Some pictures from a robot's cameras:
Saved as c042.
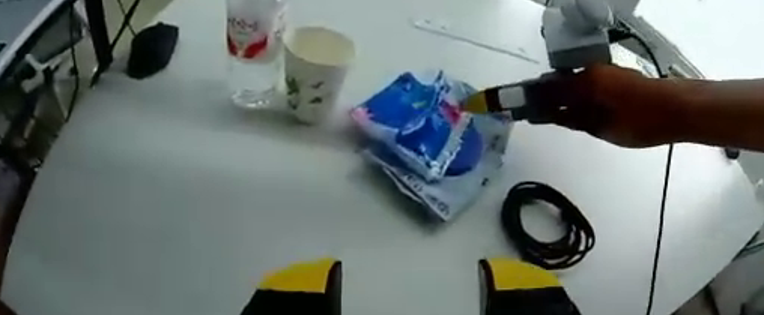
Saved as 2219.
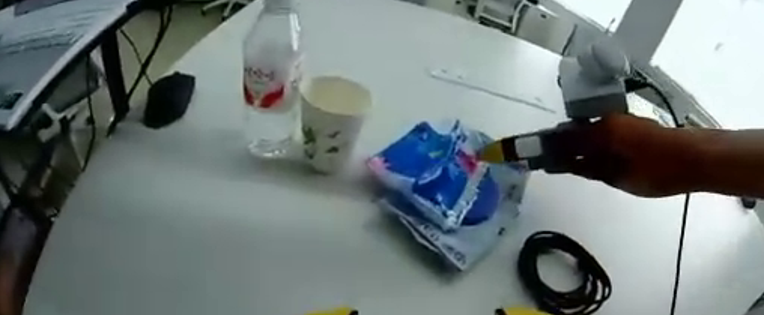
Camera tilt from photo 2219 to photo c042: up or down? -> down
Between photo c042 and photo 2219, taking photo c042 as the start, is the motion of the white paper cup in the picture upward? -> no
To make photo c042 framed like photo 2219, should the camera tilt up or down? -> up
